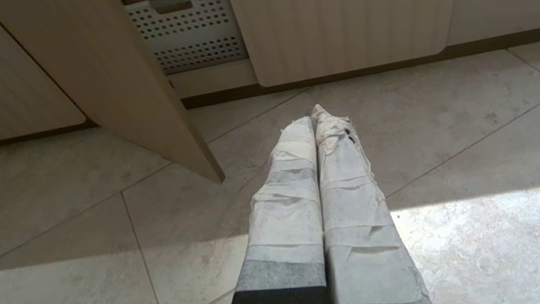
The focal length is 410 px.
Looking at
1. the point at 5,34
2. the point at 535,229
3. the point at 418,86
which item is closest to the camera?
the point at 535,229

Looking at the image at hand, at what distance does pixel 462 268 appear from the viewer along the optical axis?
0.66 m

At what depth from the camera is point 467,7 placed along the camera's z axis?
79.1 centimetres

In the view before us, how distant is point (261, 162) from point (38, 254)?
512 mm

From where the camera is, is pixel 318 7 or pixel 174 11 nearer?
pixel 318 7

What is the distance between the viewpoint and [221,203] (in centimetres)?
84.3

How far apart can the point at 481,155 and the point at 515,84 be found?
0.20 metres

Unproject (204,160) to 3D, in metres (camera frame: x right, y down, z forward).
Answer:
(-0.126, 0.017, 0.796)

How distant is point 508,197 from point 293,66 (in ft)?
1.61

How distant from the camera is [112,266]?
0.82 meters

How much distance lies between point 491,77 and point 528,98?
0.285ft

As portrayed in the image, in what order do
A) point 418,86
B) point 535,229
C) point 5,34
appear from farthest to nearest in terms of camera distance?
1. point 418,86
2. point 5,34
3. point 535,229

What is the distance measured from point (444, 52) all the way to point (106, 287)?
2.829 feet

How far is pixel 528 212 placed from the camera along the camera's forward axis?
0.69 meters

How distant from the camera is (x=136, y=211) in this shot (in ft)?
2.89

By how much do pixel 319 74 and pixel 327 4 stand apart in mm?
182

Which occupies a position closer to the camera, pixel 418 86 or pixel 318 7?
pixel 318 7

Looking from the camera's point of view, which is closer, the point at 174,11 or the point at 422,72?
the point at 174,11

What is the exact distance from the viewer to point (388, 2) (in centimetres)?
75.6

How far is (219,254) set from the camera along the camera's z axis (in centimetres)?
78.0

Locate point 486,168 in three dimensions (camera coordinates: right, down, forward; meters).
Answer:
(0.407, 0.031, 0.750)

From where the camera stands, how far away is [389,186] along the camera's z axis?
777mm

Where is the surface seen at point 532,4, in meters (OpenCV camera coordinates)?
(0.529, -0.296, 0.794)
